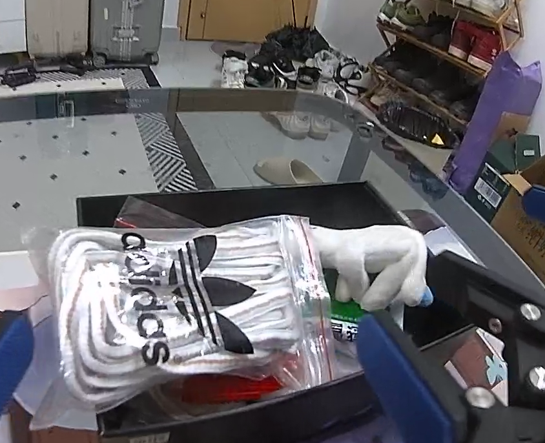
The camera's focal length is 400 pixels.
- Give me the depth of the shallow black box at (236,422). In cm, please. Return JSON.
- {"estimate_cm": 12.2}
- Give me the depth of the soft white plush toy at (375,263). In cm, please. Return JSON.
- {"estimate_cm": 18.6}
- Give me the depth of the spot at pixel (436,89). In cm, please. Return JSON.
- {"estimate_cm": 153.0}
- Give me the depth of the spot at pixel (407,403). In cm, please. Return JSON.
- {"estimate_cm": 8.4}
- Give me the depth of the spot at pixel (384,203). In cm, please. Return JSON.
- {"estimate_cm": 23.9}
